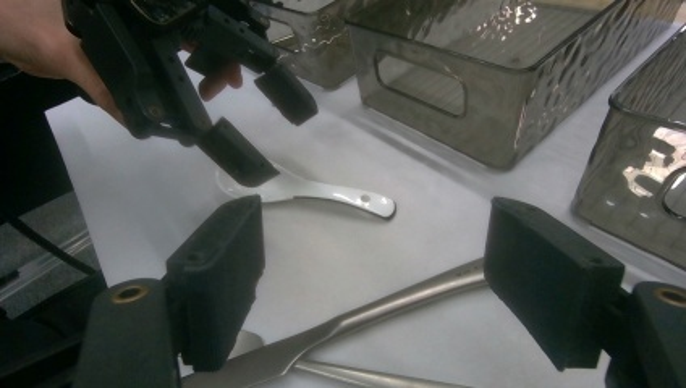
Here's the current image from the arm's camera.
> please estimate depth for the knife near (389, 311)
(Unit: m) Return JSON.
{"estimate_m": 0.185}
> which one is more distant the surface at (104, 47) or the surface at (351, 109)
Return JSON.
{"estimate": "surface at (351, 109)"}
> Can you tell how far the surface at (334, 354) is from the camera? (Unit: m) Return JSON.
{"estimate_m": 0.177}
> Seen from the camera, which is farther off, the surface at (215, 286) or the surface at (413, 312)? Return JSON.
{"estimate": "surface at (413, 312)"}
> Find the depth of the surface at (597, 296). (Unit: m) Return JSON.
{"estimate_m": 0.066}
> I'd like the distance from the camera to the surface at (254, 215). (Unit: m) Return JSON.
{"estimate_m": 0.091}
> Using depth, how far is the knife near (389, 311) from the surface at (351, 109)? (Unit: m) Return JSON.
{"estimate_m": 0.197}
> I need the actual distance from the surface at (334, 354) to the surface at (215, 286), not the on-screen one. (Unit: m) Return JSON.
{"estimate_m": 0.127}
